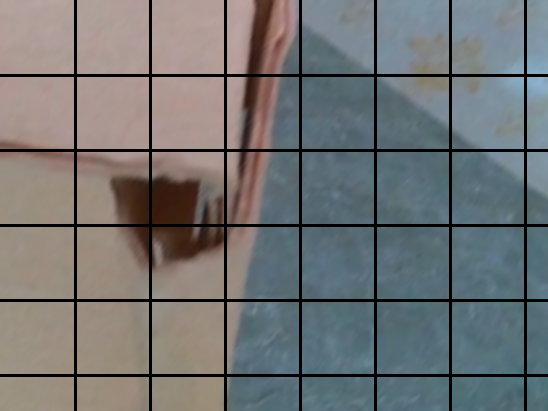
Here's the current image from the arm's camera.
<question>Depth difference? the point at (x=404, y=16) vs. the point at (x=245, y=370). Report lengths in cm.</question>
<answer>14.4</answer>
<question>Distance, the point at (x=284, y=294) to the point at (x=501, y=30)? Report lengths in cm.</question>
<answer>23.1</answer>
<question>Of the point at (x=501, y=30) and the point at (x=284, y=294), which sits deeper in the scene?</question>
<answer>point at (x=501, y=30)</answer>
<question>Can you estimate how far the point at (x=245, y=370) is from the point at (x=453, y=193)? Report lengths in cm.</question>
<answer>23.2</answer>
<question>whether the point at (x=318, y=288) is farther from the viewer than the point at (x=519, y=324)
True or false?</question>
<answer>false</answer>
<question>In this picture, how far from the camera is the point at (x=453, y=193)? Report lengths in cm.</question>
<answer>52.6</answer>
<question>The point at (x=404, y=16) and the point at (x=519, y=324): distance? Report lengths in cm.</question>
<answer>20.4</answer>
